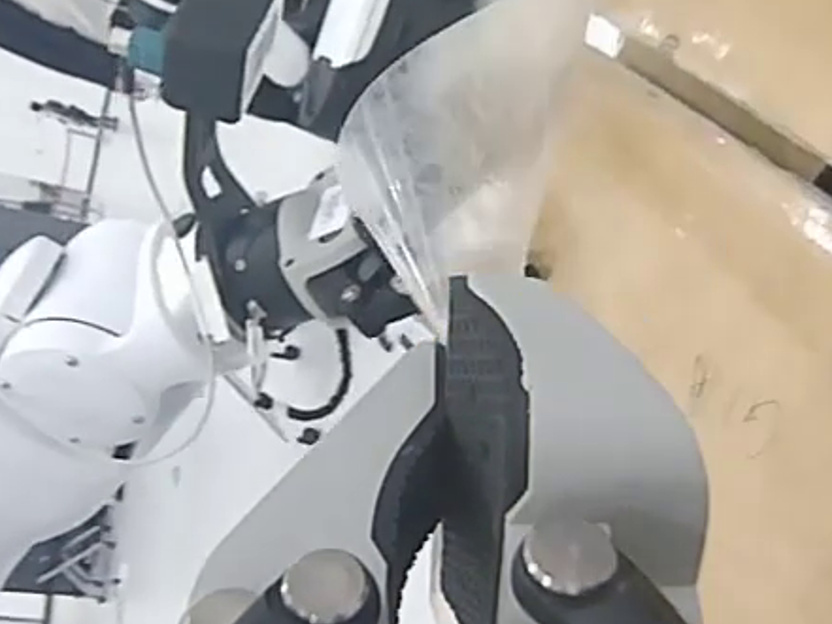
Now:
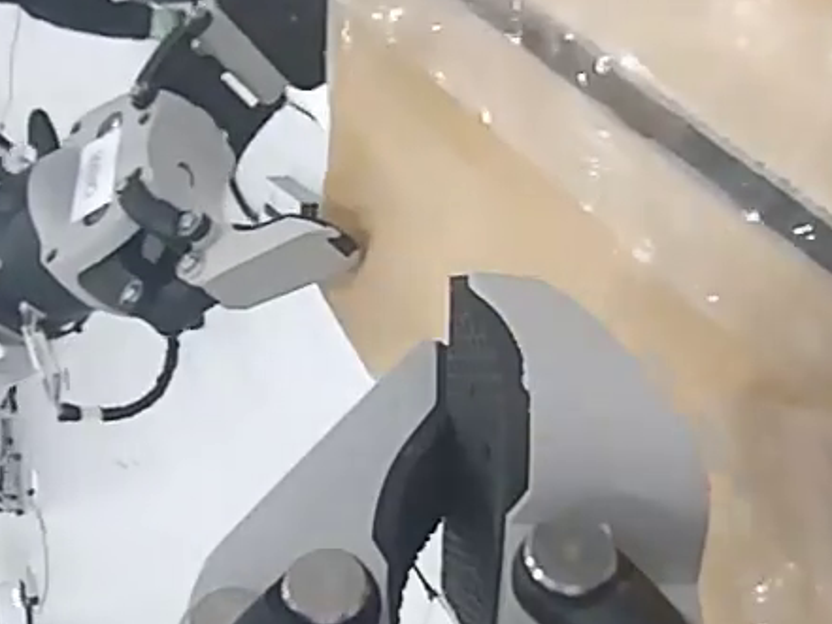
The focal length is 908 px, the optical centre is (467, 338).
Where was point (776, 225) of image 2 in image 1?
out of view
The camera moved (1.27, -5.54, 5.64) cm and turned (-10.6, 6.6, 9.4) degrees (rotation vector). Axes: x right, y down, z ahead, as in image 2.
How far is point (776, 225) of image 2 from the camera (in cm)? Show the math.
In image 1: out of view, so can't triangulate
Estimated depth ≈ 12.9 cm
